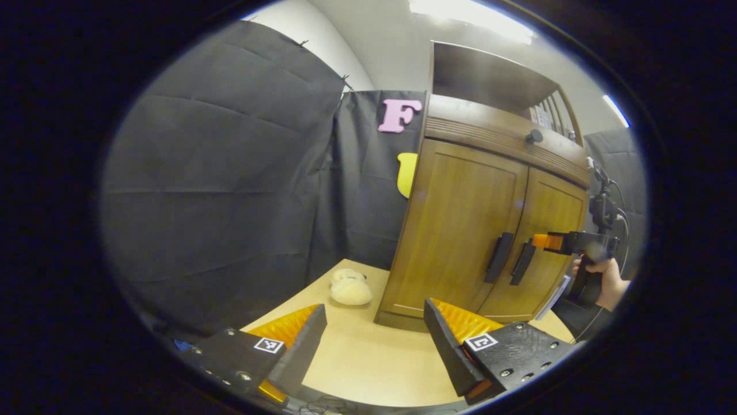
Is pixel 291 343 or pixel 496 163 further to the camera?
pixel 496 163

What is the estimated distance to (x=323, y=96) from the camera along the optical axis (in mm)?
802

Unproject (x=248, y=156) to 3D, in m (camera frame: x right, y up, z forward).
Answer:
(-0.462, 0.240, 0.582)

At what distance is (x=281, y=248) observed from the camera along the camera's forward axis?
0.832 metres

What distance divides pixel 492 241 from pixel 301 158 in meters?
0.855

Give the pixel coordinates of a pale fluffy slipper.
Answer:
(350, 287)

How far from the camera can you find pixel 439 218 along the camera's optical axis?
279 mm

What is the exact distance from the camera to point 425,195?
280mm

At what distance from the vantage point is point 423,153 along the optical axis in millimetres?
276

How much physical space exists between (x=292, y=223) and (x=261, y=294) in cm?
45.4

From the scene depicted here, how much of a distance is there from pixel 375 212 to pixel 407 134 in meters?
0.464

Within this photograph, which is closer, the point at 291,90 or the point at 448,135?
the point at 448,135

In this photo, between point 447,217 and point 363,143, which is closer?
point 447,217

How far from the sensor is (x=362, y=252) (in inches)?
35.58

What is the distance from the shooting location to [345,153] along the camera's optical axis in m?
0.875

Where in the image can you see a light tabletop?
(368, 358)

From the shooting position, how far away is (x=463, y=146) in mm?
256

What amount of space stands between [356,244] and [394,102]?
86.9 cm

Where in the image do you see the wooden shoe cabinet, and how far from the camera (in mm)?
(460, 218), 271 mm

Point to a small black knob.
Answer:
[534, 137]

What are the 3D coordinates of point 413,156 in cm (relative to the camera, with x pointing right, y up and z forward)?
(21.9, 29.1, 81.5)
